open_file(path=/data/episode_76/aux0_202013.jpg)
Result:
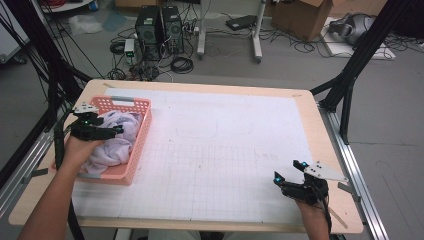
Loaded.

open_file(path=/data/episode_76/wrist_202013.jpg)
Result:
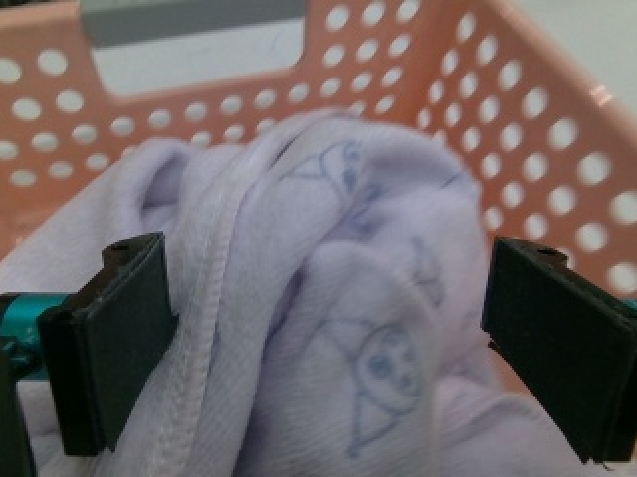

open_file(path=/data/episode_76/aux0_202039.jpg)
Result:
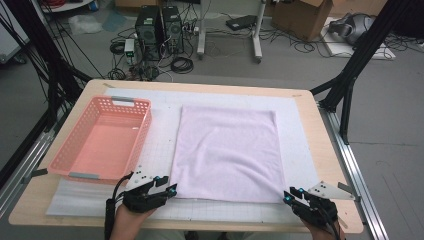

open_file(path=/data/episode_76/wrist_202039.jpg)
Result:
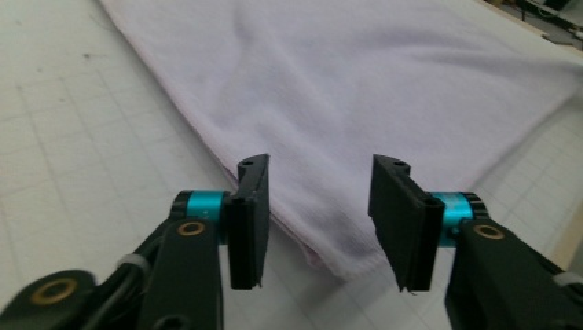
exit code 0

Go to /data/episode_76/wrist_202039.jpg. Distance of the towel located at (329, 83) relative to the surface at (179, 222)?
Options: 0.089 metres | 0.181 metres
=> 0.181 metres
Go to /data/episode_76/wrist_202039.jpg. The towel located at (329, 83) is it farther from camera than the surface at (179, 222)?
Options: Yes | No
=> Yes
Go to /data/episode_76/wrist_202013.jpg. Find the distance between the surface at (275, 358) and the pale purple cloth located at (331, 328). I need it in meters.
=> 0.017 metres
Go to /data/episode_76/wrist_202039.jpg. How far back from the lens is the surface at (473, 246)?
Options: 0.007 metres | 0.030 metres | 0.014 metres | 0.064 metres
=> 0.064 metres
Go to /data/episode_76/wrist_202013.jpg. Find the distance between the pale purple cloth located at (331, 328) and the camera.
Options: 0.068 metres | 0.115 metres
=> 0.115 metres
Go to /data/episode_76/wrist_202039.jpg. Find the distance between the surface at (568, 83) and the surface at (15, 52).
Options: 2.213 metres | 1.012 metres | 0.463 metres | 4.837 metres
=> 0.463 metres
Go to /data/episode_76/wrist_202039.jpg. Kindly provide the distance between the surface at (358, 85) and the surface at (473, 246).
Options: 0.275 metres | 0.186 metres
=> 0.186 metres
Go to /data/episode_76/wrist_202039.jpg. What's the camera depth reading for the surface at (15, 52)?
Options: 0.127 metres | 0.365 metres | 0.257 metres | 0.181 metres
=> 0.181 metres
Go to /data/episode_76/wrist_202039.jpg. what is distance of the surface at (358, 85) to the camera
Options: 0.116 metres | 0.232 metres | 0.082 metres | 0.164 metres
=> 0.232 metres
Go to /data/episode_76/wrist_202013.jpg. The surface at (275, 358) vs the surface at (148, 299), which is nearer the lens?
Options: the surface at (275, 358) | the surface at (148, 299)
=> the surface at (148, 299)
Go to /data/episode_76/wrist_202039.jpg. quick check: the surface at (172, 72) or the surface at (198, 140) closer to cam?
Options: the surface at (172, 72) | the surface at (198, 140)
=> the surface at (198, 140)
